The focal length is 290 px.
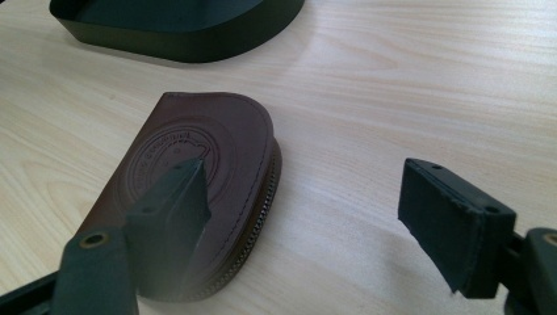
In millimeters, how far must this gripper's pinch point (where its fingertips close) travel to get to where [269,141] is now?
38

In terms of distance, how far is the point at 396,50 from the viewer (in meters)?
0.187

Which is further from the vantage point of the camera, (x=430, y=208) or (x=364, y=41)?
(x=364, y=41)

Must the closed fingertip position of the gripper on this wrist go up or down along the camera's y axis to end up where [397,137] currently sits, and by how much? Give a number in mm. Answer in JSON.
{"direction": "up", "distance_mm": 20}

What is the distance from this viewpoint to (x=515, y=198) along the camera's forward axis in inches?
4.92

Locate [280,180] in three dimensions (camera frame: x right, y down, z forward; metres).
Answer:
(0.002, 0.012, 0.158)

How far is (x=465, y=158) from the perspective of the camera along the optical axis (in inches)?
5.49

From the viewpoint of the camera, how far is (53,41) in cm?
32.5

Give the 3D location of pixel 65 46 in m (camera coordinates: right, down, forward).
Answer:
(-0.233, -0.123, 0.310)

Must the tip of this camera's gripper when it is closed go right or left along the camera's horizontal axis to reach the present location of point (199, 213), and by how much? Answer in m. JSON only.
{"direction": "left", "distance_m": 0.033}

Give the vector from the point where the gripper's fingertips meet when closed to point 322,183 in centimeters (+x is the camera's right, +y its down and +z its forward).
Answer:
(1.5, 0.5, 3.9)

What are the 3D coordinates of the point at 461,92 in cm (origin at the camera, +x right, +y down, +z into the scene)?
(10.3, -3.7, 15.9)

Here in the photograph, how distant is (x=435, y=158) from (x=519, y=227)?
0.044 m

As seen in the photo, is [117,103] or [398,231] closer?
[398,231]

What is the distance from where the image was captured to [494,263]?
0.219 feet

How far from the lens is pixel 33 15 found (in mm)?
384

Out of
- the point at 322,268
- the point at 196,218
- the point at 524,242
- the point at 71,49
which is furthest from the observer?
the point at 71,49

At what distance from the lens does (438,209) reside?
0.255ft

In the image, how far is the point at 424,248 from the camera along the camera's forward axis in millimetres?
86

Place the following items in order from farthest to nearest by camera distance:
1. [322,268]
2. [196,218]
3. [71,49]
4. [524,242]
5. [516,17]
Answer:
[71,49]
[516,17]
[322,268]
[196,218]
[524,242]

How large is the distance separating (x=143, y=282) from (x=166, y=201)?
0.79 inches

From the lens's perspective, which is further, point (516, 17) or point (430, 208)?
point (516, 17)

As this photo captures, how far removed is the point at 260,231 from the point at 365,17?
0.173 m

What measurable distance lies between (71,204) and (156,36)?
0.137 m

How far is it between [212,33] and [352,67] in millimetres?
102

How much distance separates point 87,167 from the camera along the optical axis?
20.0 centimetres
